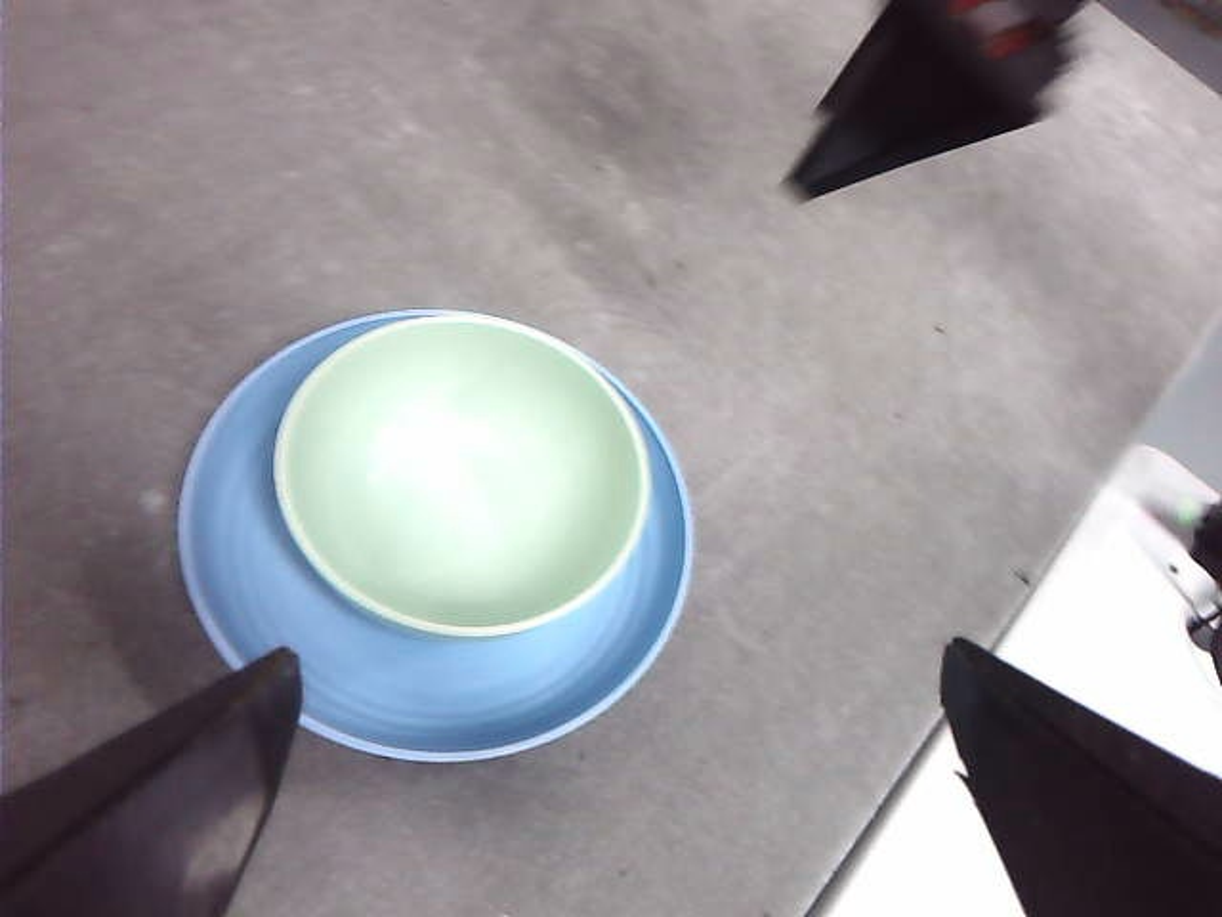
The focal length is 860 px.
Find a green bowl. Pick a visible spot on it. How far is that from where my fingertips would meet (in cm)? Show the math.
Where the fingertips would meet: at (632, 668), depth ≈ 12.3 cm
Green bowl: at (464, 463), depth ≈ 38.3 cm
Forward = object depth - fingertip depth = 38.3 - 12.3 = 26.0 cm
Right of the fingertips ≈ -7.2 cm
Down from the fingertips ≈ -2.8 cm
Distance = √(forward² + right² + down²) = √(26.0² + (-7.2)² + (-2.8)²) = 27.1 cm
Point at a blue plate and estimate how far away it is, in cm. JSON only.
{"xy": [396, 692], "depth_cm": 32.6}
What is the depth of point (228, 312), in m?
0.399
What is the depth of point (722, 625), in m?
0.388
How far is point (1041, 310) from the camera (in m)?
0.564
